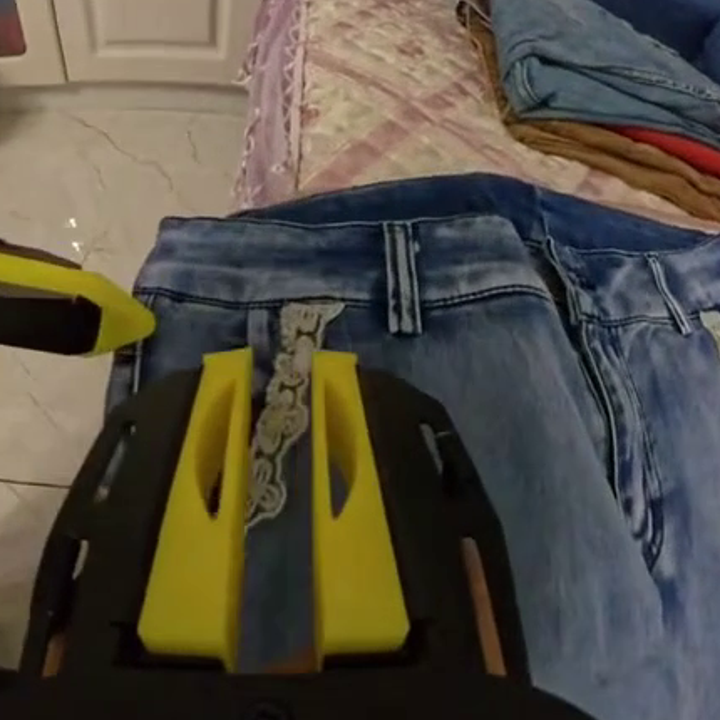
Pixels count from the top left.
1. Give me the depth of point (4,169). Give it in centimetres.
106.4 cm.
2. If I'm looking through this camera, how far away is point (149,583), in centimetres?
6.2 cm.
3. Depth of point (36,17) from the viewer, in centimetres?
89.8 cm.
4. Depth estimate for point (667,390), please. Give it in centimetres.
32.5 cm.
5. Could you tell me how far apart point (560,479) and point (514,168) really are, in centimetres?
31.9 cm.
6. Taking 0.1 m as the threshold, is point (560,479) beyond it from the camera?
Yes.
